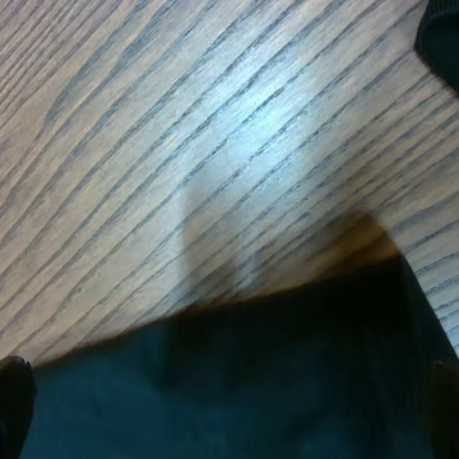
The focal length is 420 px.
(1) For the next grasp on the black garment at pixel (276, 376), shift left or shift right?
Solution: Right.
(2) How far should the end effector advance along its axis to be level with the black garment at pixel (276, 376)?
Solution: About 0.059 m.
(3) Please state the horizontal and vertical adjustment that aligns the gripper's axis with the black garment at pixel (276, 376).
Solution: Right 0.021 m and down 0.057 m.
